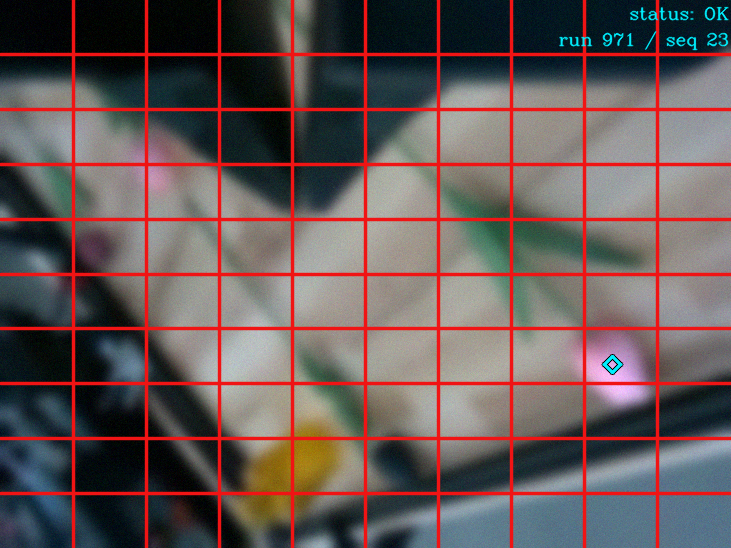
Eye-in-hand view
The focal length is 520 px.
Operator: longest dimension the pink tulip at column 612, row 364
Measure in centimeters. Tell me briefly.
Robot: Looks like 4.4 centimeters.
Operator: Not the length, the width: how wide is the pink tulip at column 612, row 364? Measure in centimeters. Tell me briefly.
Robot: 3.0 centimeters or so.
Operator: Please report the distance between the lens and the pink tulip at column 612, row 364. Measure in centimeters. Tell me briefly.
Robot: That's 26.6 centimeters.
